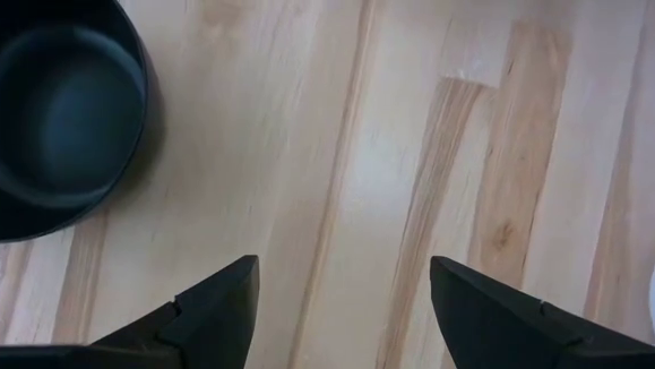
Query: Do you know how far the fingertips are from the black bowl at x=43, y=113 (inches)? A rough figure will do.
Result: 11
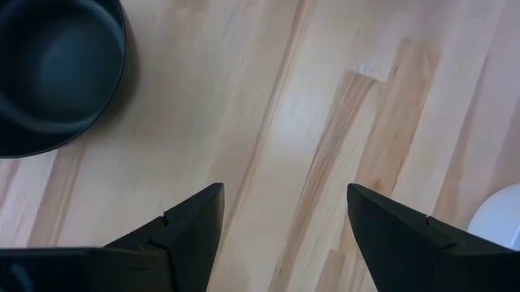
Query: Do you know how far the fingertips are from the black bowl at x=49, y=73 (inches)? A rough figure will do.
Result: 10
